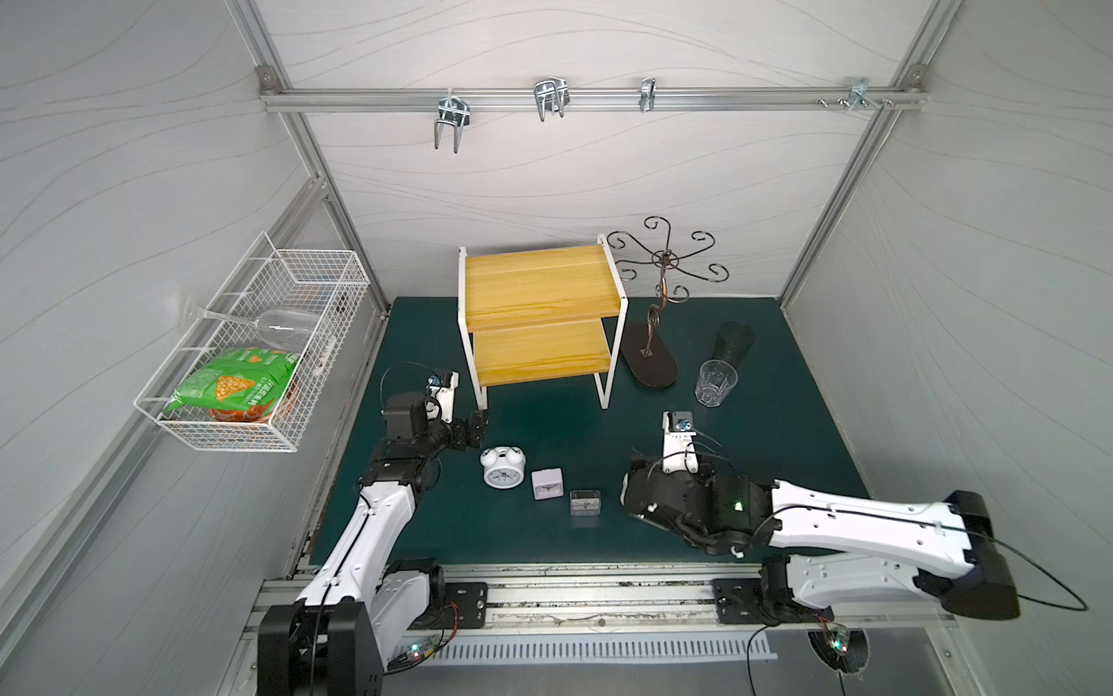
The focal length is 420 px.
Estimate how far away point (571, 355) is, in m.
0.912
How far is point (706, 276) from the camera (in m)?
0.841
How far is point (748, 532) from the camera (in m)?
0.477
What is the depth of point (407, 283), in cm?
120.5
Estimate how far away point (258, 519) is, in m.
0.759
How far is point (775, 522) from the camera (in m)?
0.464
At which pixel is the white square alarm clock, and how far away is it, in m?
(548, 483), 0.840 m
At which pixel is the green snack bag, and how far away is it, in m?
(235, 378), 0.554 m
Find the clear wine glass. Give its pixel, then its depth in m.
(288, 329), 0.659 m
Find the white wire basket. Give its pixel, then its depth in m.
(255, 365), 0.592 m
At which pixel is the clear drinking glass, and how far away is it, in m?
(717, 377), 1.020 m
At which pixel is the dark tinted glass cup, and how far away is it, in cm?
(733, 340), 98.4 cm
